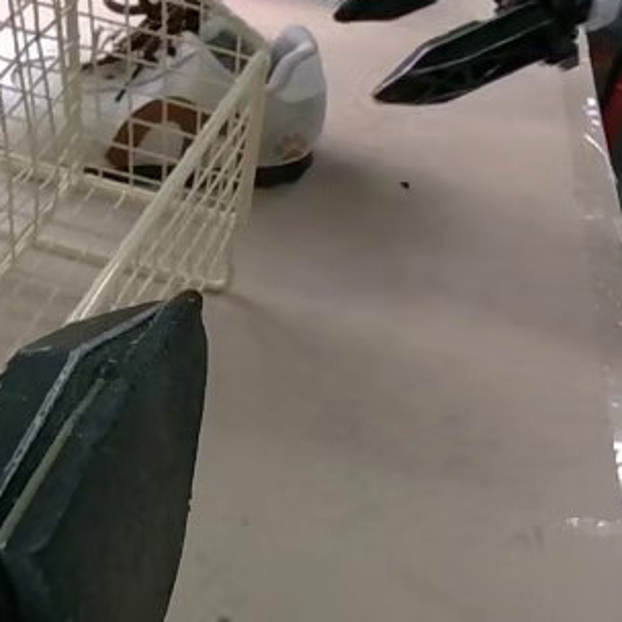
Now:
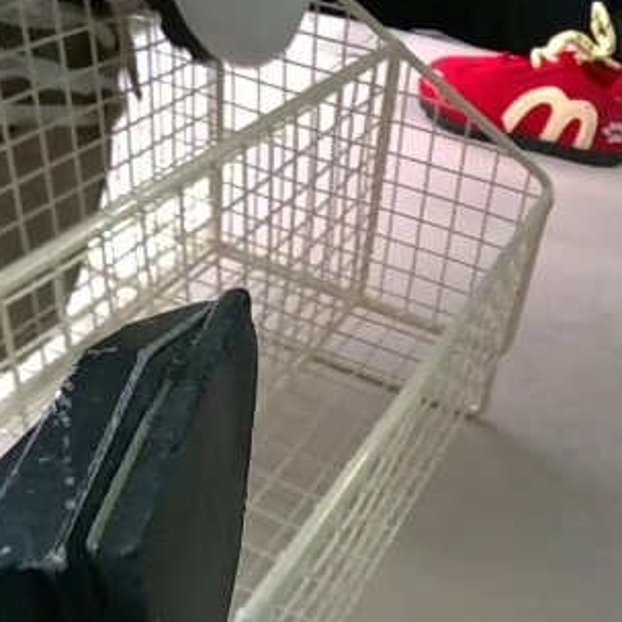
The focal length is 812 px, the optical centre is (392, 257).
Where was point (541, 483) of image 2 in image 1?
[290, 353]
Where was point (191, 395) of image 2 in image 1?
on the gripper
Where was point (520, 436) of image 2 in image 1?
[269, 306]
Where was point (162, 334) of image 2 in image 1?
on the gripper
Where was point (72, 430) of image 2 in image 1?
on the gripper
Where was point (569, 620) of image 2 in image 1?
[318, 489]
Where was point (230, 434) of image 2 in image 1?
on the gripper
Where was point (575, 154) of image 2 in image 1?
out of view
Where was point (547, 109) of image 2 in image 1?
out of view
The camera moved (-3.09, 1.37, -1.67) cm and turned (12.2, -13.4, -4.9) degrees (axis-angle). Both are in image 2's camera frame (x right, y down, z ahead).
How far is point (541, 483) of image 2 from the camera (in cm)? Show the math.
Match in image 1: (290, 353)
Lens distortion: small
With the camera's turn undone = (290, 353) rotated by (-12.2, 13.4, 4.9) degrees = (465, 534)
Parallax in x = 465 - 541 = -76 px
Pixels from centre = 465 - 392 = 73 px
Depth = (focal length * move right - pixels from centre * move ahead) / parallax = (812 * (-3.09) - 73 * (-1.67)) / (-76) = (-2509.08 - (-121.91)) / (-76) = -2387.17 / (-76) = 31.4 cm
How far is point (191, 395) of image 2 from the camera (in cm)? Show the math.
Match in image 1: it moves with the camera, so can't triangulate
Estimated depth ~ 7.1 cm
